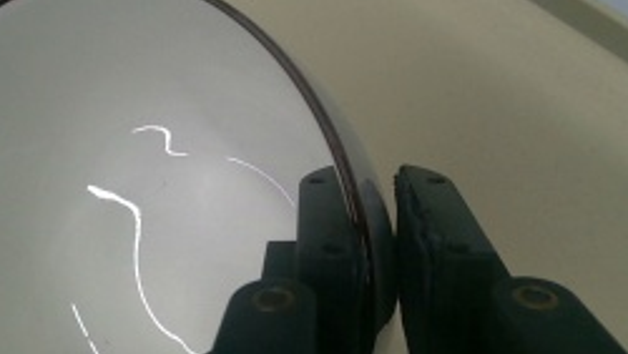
What distance is the point at pixel (571, 126) from the camera at? Approximately 19.3 centimetres.
What depth does the camera see point (297, 322) at? It's roughly 6.2 centimetres from the lens.
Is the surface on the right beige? Yes, it's beige.
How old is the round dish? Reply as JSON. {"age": null, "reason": "can't tell from the photo"}
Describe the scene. A dark two-fingered gripper is at the rim of a round, glossy, pale grey dish with a dark brown edge. The dish sits on a plain beige surface. Bright curved reflections show on its inside.
Report the point-to-point distance between the bowl at pixel (69, 252) and the point at pixel (571, 126). Approximately 16.6 centimetres.
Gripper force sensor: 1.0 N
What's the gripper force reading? 1.0 N
